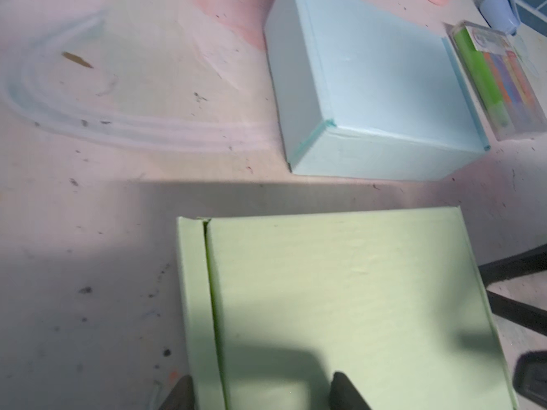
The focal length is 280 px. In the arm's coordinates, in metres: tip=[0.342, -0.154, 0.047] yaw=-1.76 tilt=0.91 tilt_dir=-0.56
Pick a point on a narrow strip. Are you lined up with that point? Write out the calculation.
Narrow strip: at (195, 298)
Going straight down, the gripper lands at: (258, 387)
Error right in the image ≈ -0.024 m
Error up in the image ≈ 0.025 m
Image right, in the arm's axes = (cos(yaw), sin(yaw)) = (cos(-1.76), sin(-1.76)) = (-0.188, -0.982)
Image up, in the arm's axes = (-sin(yaw), cos(yaw)) = (0.982, -0.188)
Move = error right × image right + error up × image up = -0.024 × (-0.188, -0.982) + 0.025 × (0.982, -0.188) = (0.029, 0.019) m
New position = tip + move = (0.342, -0.154) + (0.029, 0.019) = (0.371, -0.135) m
Distance to move = √(0.029² + 0.019²) = 0.035 m
Lined up (within 0.02 m)? 0.035 ≥ 0.02, so no
